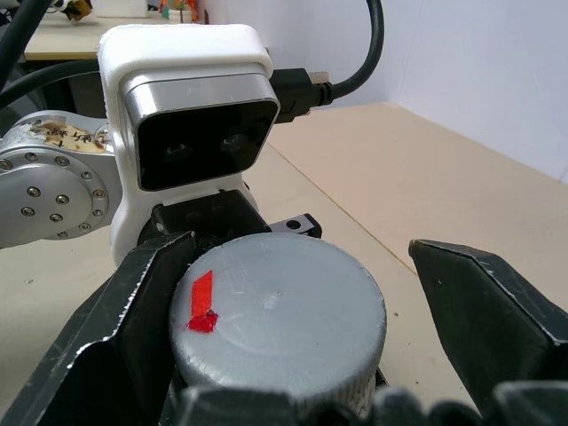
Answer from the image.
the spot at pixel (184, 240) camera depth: 9 centimeters.
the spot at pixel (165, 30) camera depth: 10 centimeters.
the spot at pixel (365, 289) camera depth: 8 centimeters.
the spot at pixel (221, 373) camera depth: 7 centimeters.
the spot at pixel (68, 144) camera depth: 16 centimeters.
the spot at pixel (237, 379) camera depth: 7 centimeters.
